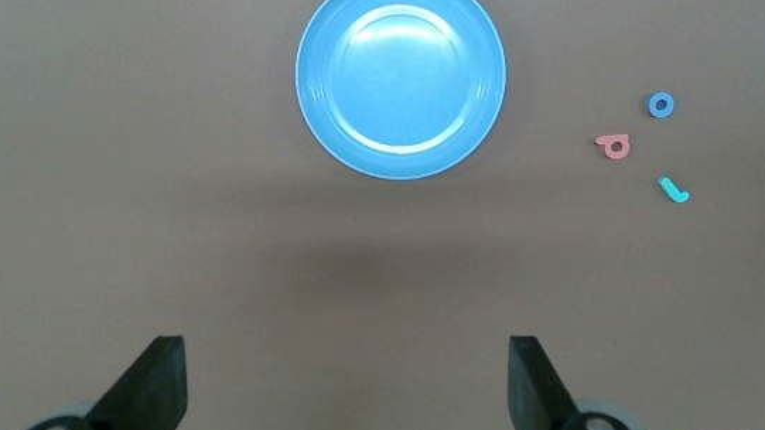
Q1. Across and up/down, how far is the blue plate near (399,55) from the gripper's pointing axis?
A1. right 1.0 inches, up 4.4 inches

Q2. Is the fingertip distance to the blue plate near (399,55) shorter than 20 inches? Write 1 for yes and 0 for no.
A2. 1

